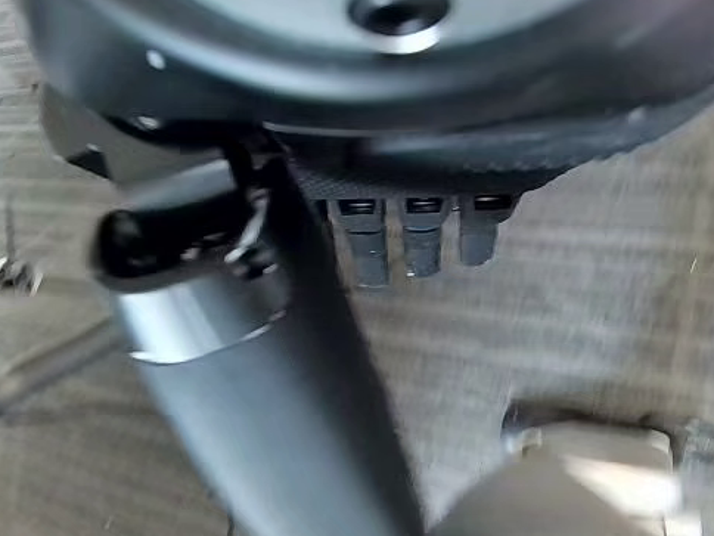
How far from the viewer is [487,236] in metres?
0.130

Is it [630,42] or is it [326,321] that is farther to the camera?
[326,321]

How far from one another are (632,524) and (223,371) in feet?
0.583

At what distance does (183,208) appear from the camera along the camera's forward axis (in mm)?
66

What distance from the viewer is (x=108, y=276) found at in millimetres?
65

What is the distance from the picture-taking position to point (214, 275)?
61mm

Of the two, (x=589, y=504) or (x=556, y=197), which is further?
(x=556, y=197)

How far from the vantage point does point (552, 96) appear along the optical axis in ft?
0.176

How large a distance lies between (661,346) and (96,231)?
2.028 ft

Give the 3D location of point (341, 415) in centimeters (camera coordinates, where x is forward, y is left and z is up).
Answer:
(7.7, 0.3, -2.6)

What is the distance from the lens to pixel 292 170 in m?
0.070

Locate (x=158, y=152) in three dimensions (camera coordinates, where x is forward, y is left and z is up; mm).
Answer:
(63, 27, 15)

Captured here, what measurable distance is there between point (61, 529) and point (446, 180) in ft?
3.532

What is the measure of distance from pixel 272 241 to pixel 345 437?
0.039m

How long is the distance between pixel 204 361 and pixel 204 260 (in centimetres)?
1.5

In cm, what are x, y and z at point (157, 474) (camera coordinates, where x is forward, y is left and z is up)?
(75.2, 34.8, -36.0)

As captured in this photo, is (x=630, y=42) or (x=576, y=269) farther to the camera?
(x=576, y=269)

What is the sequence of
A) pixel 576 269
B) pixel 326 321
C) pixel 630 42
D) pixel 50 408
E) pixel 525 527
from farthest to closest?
pixel 50 408, pixel 576 269, pixel 525 527, pixel 326 321, pixel 630 42

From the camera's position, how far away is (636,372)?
0.528 metres

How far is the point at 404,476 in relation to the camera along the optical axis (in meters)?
0.094

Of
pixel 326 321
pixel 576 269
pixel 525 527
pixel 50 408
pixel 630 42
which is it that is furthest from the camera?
pixel 50 408

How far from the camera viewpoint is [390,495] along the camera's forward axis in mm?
89
